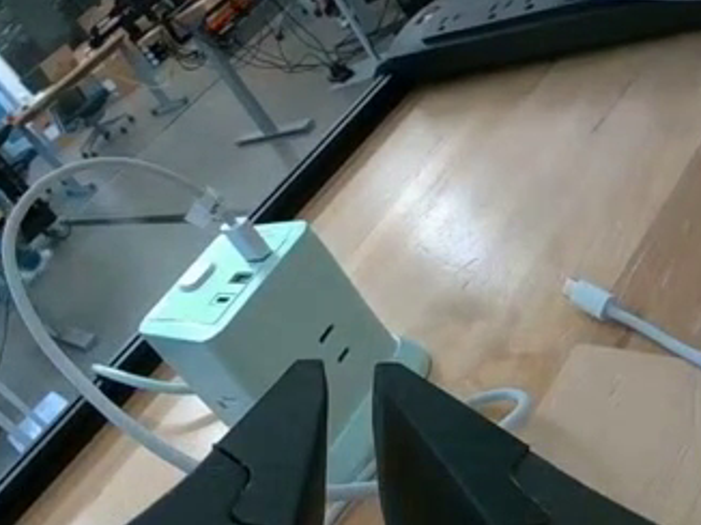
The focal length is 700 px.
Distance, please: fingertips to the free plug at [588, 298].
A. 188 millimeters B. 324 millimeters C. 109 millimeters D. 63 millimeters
A
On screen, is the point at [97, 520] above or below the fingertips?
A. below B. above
A
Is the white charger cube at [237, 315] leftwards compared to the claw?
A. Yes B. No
A
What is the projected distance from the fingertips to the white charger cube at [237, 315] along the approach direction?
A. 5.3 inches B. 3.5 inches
A
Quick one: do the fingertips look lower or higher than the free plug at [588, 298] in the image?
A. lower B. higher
A
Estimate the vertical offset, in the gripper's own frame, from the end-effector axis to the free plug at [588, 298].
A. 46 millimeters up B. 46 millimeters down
B
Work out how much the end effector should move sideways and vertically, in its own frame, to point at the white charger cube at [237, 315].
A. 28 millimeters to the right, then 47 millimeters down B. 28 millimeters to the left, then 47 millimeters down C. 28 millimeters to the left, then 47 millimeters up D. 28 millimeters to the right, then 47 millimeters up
B
